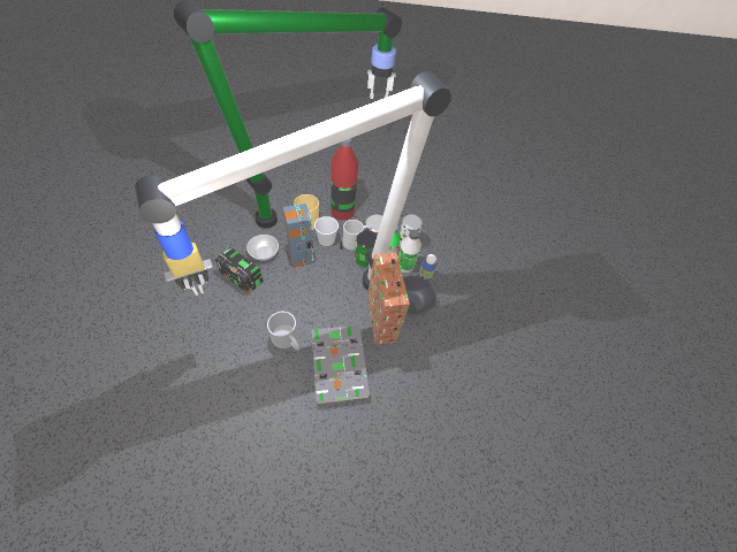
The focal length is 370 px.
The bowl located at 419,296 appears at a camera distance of 119.7 cm.
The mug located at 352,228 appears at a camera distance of 128.6 cm.
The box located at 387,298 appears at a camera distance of 91.7 cm.
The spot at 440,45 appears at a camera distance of 222.2 cm.
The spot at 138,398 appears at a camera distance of 95.0 cm.
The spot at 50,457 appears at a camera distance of 86.0 cm.
